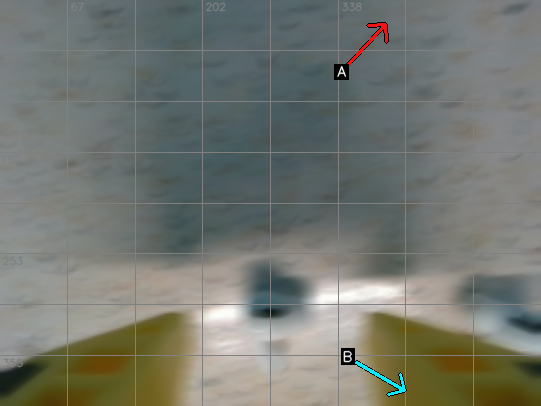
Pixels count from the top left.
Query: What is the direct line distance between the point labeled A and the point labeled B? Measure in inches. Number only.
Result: 3.5
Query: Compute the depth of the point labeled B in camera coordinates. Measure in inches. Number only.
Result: 2.7
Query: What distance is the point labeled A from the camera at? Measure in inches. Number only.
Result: 3.4
